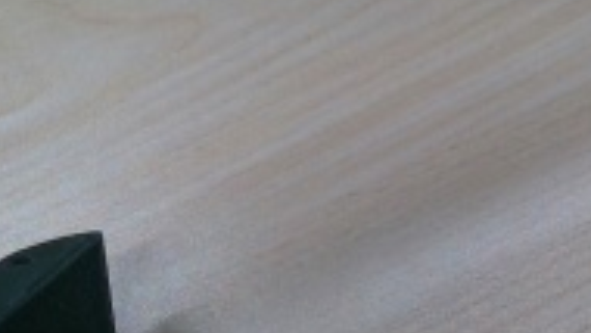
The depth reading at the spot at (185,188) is 152 millimetres.
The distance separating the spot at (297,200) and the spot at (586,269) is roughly 62 millimetres.
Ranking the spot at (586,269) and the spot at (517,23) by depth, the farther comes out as the spot at (517,23).
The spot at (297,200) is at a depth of 148 millimetres.
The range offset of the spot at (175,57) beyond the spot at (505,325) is 47 millimetres.
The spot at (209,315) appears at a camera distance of 135 millimetres.
